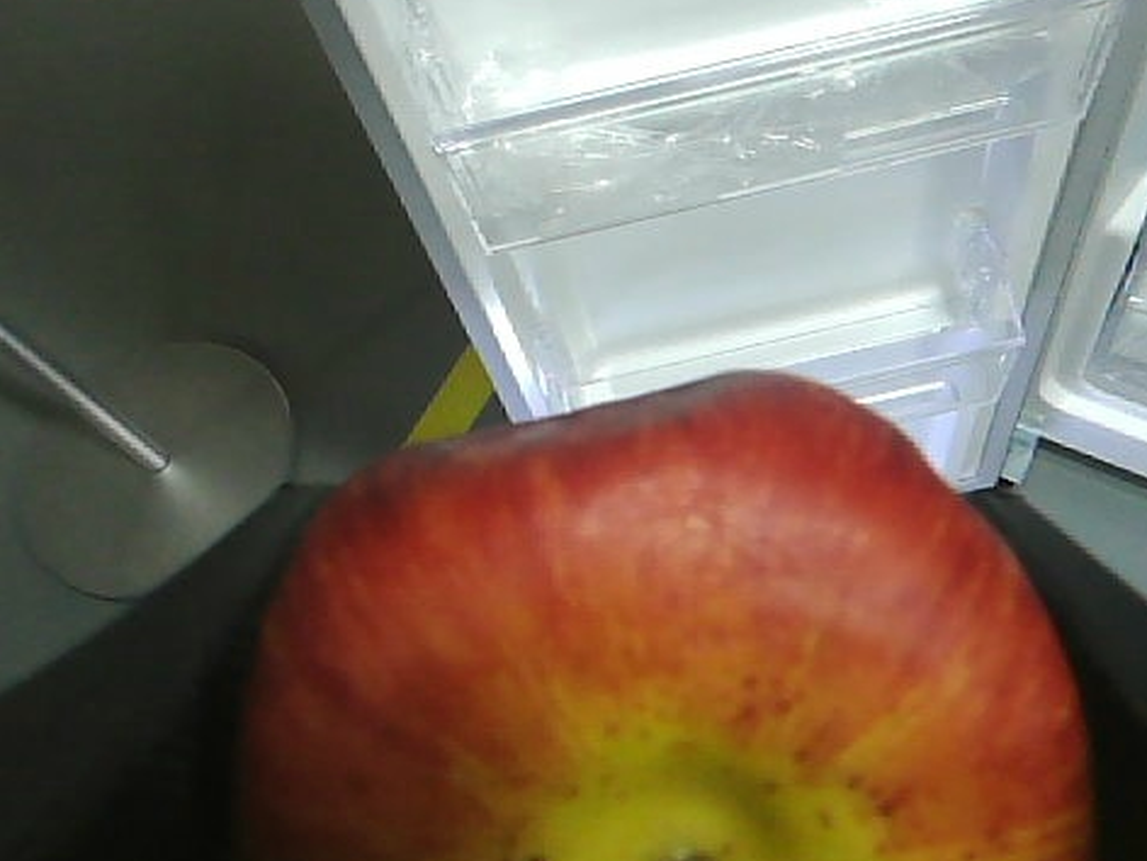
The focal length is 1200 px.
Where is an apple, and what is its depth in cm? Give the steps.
Position in the image: (688, 640)
Opposite edges: (261, 636), (1055, 636)
Span in the image = 1055 - 261 = 794 px
True span: about 5.8 cm
Distance from the camera = focal length * true span / span in the image = 1200 * 5.8 / 794 = 8.8 cm
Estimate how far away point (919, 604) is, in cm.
8.6
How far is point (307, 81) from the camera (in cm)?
155.2
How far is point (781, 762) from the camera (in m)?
0.085
